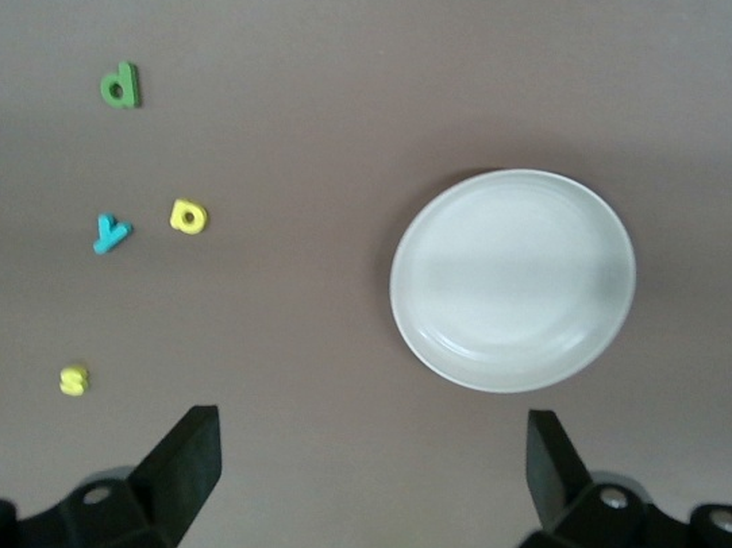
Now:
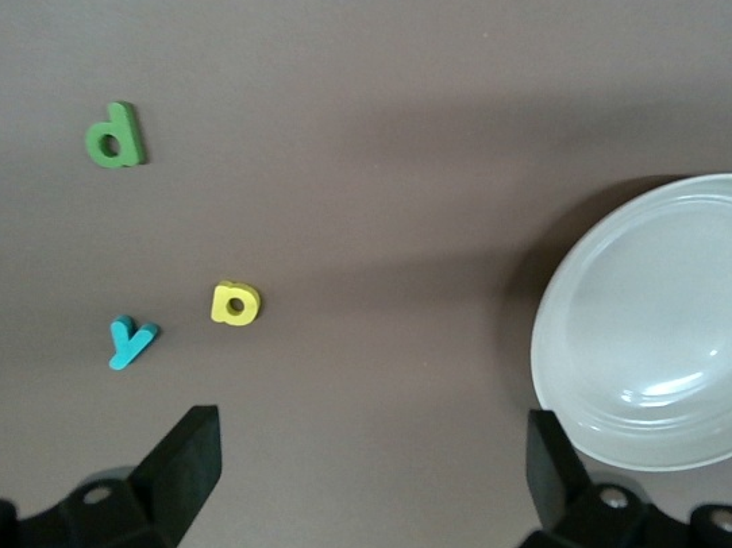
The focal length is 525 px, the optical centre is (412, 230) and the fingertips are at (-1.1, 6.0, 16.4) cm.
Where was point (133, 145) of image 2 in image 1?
[132, 92]
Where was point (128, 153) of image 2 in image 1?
[128, 98]
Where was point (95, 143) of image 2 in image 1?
[106, 88]
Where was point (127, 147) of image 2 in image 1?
[128, 94]
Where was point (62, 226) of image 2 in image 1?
[75, 142]
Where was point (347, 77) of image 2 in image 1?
[286, 68]
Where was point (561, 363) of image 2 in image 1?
[415, 295]
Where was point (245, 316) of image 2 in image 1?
[194, 227]
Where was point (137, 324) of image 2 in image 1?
[117, 221]
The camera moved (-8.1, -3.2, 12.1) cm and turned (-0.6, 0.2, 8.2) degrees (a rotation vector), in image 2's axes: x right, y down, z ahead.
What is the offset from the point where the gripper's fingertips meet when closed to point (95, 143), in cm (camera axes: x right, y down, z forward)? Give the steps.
Match in image 1: (106, 88)
Lens distortion: small
Corrected for the turn = (106, 88) rotated by (0.6, -0.2, -8.2) degrees = (85, 127)
Parallax in y = 127 − 143 = -16 px
Pixels from centre = 127 − 230 = -103 px
Depth = (focal length × move down − pixels from centre × move ahead) / parallax = (525 × (-3.2) − (-103) × 12.1) / (-16) = (-1680 − (-1246.3)) / (-16) = -433.7 / (-16) = 27.1 cm
Right of the camera ≈ -16.6 cm
Down from the camera ≈ -4.5 cm
From the fingertips = (right, down, depth) − fingertips = (-16.6, -4.5, 27.1) − (-1.1, 6.0, 16.4) = (-15.5, -10.5, 10.7) cm
Between the fingers? no
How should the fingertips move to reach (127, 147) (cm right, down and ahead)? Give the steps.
Match in image 1: (128, 94)
Lens distortion: small, but there's too little parallax to triangulate reliably
Depth by eye ≈ 26.6 cm
Right of the camera ≈ -14.6 cm
Down from the camera ≈ -4.2 cm
From the fingertips = (right, down, depth) − fingertips = (-14.6, -4.2, 26.6) − (-1.1, 6.0, 16.4) = (-13.5, -10.2, 10.2) cm
Between the fingers? no
